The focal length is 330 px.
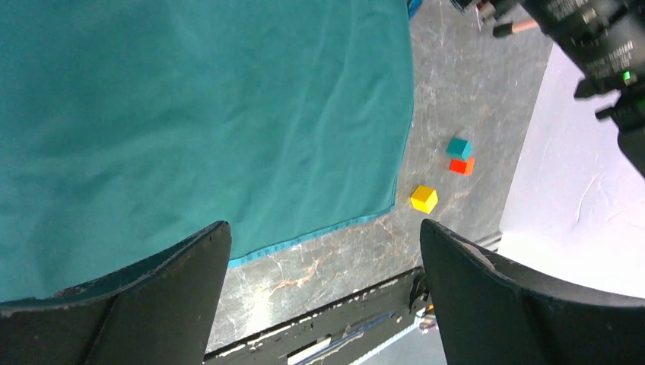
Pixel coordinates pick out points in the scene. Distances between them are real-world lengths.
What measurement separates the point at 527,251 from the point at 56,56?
0.900 meters

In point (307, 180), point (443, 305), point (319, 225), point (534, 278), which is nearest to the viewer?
point (534, 278)

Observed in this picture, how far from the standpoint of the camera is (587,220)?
691 millimetres

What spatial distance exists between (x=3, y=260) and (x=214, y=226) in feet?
0.479

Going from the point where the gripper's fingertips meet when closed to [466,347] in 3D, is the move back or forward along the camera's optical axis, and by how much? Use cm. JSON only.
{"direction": "back", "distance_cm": 5.1}

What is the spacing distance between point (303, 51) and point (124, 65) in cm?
13.5

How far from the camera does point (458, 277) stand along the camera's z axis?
0.338 ft

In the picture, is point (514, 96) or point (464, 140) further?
point (514, 96)

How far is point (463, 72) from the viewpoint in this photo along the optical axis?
463 millimetres

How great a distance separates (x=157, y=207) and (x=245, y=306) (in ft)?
0.444

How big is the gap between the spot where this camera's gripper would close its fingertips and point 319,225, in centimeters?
20.2

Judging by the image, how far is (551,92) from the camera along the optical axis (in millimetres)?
716

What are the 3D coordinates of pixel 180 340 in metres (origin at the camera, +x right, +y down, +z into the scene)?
(-0.044, 0.047, 0.097)

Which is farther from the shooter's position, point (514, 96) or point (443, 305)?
point (514, 96)

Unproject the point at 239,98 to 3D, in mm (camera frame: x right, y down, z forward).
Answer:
(-67, -64, 247)

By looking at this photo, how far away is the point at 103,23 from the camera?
0.180m

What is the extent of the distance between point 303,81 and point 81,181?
0.176 m

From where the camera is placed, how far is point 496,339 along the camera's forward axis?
8.1cm

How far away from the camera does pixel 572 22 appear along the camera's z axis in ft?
0.774

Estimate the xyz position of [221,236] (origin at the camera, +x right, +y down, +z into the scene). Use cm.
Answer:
(-4.3, 2.1, 13.3)

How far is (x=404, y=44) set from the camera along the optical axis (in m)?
0.359

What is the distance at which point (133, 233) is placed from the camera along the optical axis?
8.78 inches

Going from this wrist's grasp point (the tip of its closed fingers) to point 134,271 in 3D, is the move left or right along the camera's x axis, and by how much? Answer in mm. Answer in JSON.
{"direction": "left", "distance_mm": 50}

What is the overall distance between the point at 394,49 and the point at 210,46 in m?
0.204

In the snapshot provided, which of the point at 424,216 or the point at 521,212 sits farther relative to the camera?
the point at 521,212

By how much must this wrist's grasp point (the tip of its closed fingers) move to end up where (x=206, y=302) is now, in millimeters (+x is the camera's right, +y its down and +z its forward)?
(-41, 24, -32)

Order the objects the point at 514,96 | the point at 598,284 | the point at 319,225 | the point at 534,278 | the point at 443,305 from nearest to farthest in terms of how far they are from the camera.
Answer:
the point at 534,278 < the point at 443,305 < the point at 319,225 < the point at 514,96 < the point at 598,284
